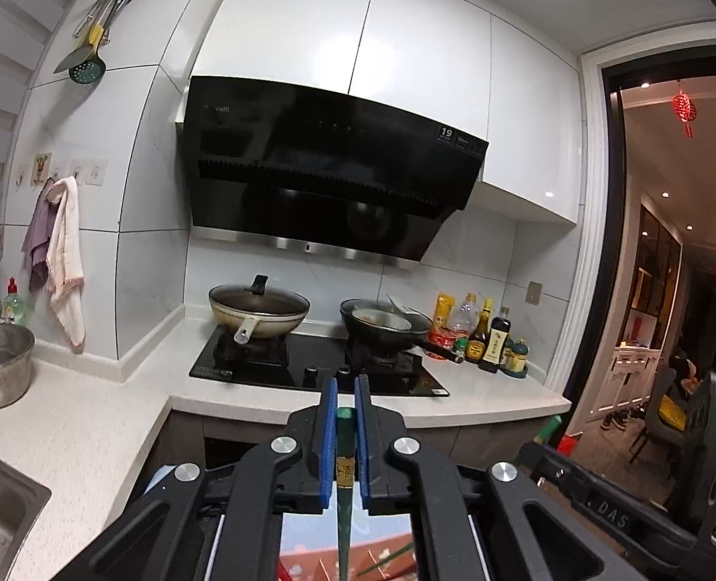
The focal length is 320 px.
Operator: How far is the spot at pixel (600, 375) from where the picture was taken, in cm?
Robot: ~190.2 cm
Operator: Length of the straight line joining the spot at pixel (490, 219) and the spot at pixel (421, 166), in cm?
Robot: ~67.4 cm
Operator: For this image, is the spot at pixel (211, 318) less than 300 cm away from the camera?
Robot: Yep
